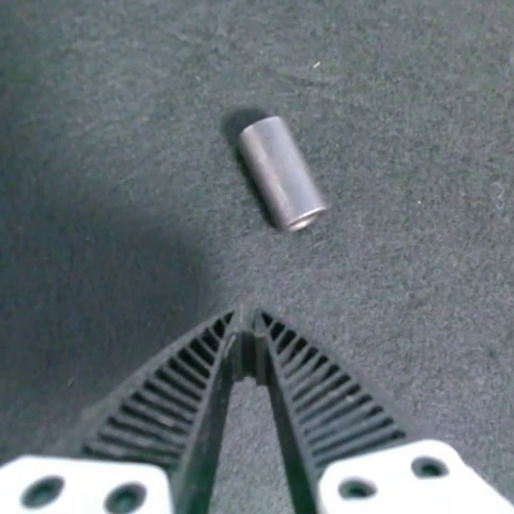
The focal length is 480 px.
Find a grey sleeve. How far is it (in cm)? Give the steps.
Position in the image: (281, 186)
Endpoints: (255, 122), (306, 225)
Size in pixels = √((306 − 255)² + (225 − 122)²) = 115 px
Actual size ≈ 3.4 cm
Distance = focal length × actual size ÷ size in pixels = 480 × 3.4 ÷ 115 = 14.2 cm
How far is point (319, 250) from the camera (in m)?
0.155
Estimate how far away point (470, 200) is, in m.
0.167
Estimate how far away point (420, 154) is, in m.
0.168
